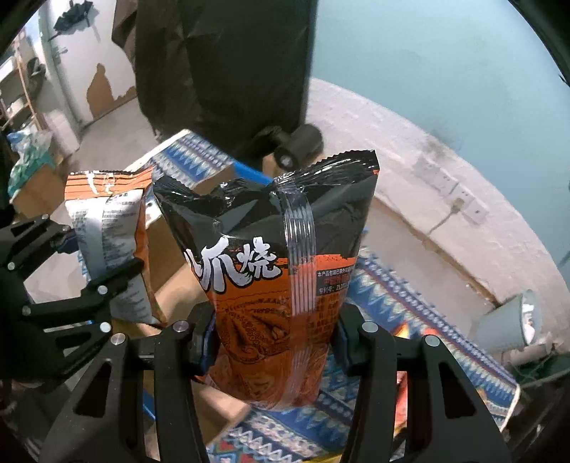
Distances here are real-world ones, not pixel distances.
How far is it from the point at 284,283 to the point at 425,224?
911 millimetres

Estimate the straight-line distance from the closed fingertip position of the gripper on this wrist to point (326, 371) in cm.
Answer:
20.8

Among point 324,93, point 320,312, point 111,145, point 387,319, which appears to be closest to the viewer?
point 320,312

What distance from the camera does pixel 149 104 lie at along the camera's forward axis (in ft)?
1.793

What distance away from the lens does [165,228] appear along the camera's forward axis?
270 mm

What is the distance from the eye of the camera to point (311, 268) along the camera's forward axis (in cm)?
7.2

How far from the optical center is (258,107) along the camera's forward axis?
25.49 inches

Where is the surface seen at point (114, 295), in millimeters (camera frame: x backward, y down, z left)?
(-118, 45, 113)

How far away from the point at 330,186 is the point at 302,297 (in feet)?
0.133

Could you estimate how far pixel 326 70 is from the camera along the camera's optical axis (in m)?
0.630

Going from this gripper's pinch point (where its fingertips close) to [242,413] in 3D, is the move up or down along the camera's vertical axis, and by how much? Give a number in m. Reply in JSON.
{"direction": "down", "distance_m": 0.197}

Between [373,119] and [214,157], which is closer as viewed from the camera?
[214,157]

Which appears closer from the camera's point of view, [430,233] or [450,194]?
[450,194]

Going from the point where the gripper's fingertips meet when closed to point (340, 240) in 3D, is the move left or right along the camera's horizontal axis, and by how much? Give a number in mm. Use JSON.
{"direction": "right", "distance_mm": 21}

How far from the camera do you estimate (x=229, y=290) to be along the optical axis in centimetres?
7.4

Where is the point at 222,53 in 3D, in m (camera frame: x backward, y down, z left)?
(-0.410, -0.451, 0.137)

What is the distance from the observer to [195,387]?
0.226m

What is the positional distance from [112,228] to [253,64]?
24.02 inches

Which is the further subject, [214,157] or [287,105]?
[287,105]

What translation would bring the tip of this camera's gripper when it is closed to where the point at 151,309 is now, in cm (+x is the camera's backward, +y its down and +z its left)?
(-4.0, 3.6, 11.6)

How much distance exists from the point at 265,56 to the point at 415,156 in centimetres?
58.8

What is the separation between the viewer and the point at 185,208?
0.255 feet

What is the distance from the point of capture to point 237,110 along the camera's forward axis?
598 mm

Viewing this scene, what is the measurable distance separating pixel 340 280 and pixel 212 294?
0.048m

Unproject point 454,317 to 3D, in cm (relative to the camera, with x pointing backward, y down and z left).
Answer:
(-61.3, 35.1, -72.0)

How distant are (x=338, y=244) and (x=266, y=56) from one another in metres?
0.679

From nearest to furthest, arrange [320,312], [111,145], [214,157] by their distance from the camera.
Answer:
[320,312]
[214,157]
[111,145]
